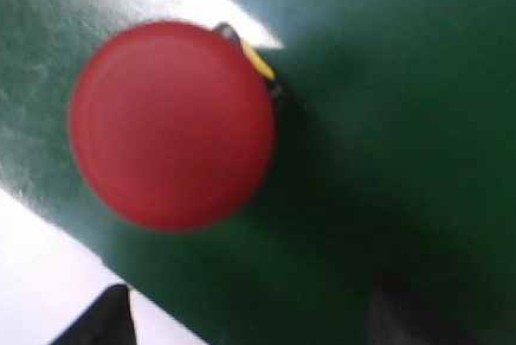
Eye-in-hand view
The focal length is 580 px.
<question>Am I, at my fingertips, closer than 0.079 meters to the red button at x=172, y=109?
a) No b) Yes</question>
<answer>b</answer>
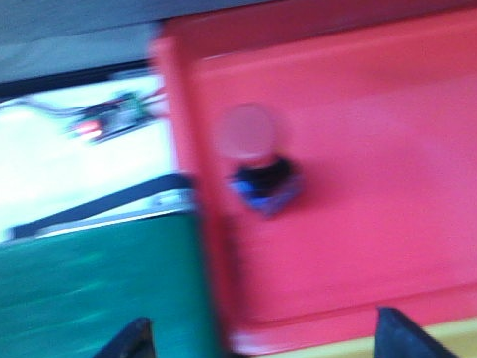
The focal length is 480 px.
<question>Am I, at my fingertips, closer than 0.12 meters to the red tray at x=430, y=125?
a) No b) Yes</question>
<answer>a</answer>
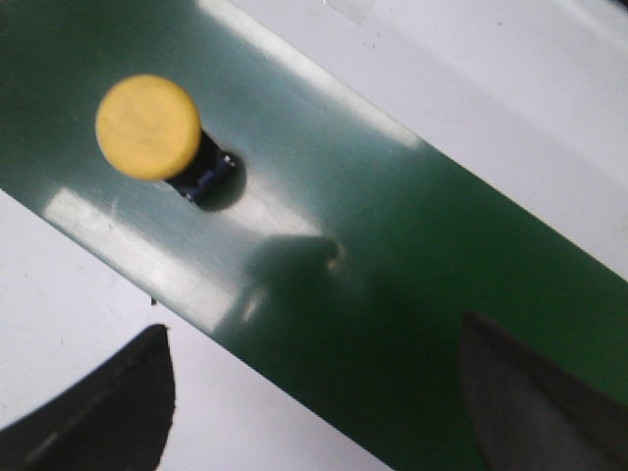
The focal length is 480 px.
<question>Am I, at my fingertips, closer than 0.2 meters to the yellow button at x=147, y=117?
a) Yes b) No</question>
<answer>a</answer>
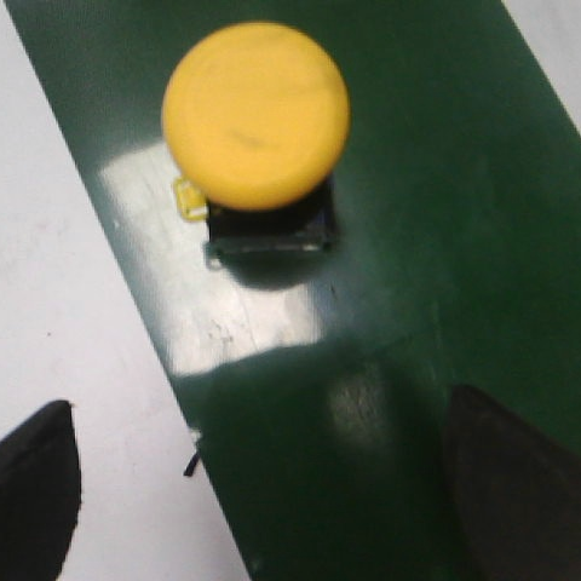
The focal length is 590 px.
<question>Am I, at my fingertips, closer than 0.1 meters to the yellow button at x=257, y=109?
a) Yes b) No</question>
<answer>a</answer>
